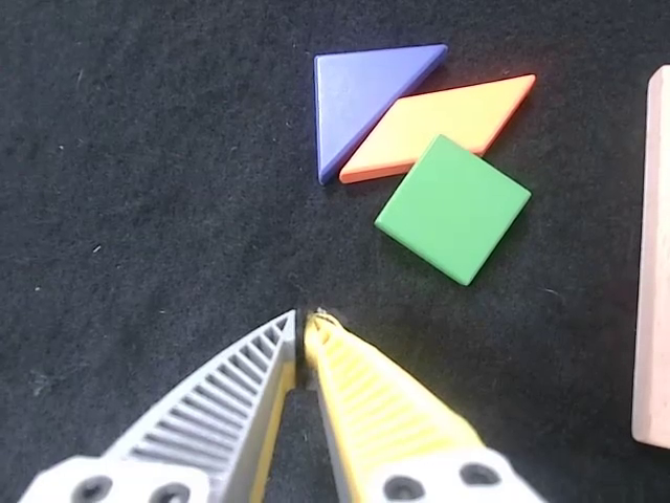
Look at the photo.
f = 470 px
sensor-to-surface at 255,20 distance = 184 mm
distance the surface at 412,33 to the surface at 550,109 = 56 mm
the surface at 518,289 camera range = 152 mm
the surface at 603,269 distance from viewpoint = 151 mm
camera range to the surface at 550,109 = 165 mm
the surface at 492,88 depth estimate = 160 mm
